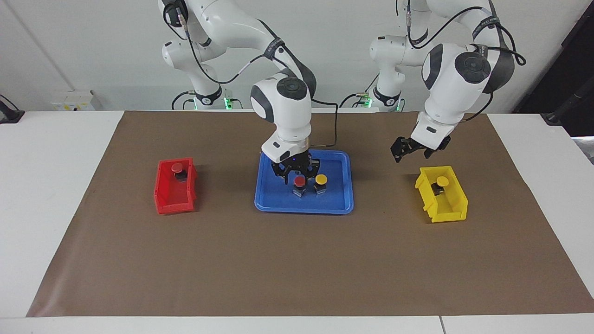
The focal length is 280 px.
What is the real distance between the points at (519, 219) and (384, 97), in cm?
69.4
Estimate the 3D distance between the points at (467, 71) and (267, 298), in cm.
73.7
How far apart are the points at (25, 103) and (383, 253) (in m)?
2.434
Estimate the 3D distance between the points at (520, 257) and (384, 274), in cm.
44.1
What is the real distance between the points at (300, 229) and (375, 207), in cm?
27.3
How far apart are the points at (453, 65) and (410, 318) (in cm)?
65.3
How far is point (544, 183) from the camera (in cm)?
105.6
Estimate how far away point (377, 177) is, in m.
1.051
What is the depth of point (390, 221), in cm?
95.0
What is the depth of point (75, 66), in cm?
171.6
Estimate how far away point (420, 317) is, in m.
0.782
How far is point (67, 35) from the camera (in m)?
1.560
